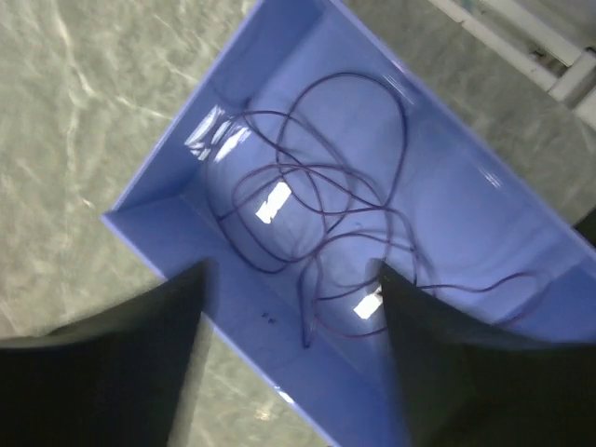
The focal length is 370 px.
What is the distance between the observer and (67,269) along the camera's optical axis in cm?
31.9

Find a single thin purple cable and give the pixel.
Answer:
(326, 219)

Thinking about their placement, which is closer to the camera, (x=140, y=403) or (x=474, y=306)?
(x=140, y=403)

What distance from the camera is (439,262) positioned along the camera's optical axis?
0.24m

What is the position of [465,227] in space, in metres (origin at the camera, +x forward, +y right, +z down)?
(0.230, 0.101, 0.004)

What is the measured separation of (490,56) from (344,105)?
88mm

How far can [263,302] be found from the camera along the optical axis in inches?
9.86

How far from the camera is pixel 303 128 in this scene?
23.9cm

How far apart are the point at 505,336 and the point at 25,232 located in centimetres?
38.0

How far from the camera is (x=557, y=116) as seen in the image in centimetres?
20.9

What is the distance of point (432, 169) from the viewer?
227 millimetres

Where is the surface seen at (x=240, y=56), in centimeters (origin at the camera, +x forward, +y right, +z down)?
(18.5, -3.3, -8.4)

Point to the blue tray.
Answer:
(154,227)

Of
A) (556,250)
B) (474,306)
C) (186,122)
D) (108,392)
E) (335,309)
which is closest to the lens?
(108,392)

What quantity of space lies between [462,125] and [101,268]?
0.975 ft

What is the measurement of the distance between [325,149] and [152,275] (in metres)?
0.18

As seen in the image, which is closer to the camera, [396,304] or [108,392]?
[108,392]

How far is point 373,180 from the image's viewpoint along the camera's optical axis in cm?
23.6

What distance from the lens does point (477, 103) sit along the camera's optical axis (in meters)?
0.22
